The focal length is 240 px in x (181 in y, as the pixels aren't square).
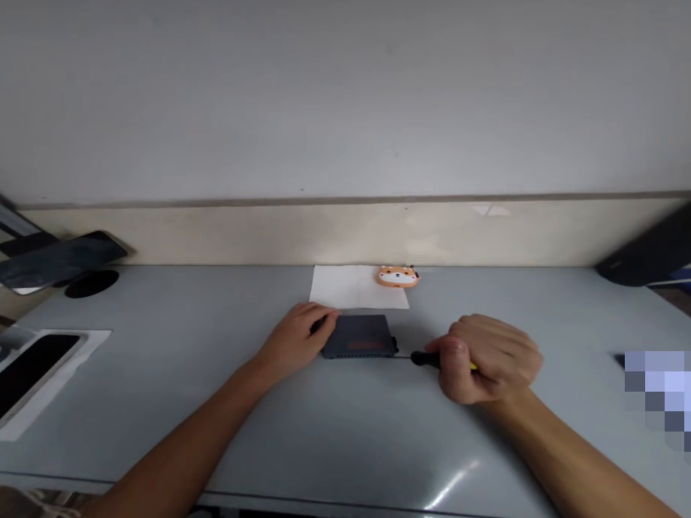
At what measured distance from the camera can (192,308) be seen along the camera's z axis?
15.63 inches

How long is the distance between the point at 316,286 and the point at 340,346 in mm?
148

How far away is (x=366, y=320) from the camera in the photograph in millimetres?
349

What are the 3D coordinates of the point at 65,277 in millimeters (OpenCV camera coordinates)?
(-486, 42, 367)

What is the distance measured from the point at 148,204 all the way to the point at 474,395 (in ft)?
1.777

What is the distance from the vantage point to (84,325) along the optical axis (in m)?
0.365

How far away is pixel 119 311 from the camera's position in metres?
0.391

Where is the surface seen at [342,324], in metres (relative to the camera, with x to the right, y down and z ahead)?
(-0.006, 0.125, 0.342)

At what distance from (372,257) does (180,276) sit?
0.393 metres

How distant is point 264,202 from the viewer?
0.373 metres

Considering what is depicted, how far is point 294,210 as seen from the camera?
0.383m

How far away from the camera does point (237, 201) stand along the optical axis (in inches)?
14.62

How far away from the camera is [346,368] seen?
0.316m

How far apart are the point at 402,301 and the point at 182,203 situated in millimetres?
432

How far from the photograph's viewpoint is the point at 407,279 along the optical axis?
1.375ft

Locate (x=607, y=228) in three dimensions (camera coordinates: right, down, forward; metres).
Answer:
(0.419, -0.065, 0.417)
